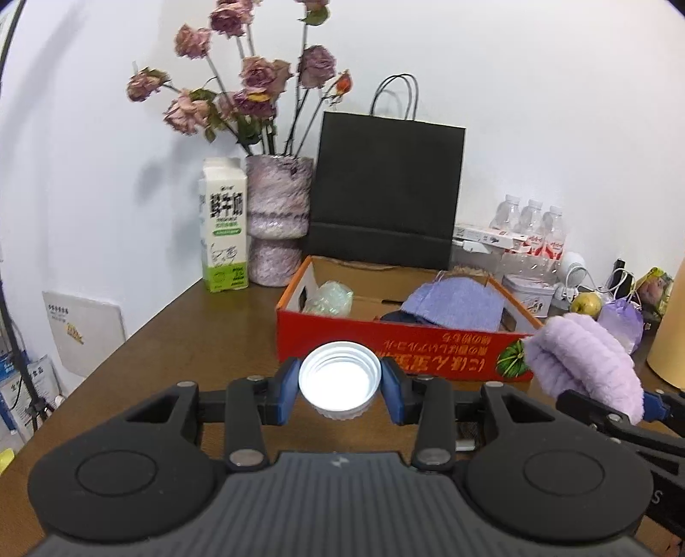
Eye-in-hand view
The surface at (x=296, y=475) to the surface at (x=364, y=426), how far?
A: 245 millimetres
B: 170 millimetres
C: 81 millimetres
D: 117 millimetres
A: 245 millimetres
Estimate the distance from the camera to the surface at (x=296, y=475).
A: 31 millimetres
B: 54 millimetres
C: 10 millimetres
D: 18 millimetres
B: 54 millimetres
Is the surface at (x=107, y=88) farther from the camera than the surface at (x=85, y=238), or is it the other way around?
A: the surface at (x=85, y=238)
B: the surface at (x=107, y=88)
A: the surface at (x=85, y=238)
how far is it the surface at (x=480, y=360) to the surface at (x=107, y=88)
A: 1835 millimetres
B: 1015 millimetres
B: 1015 millimetres
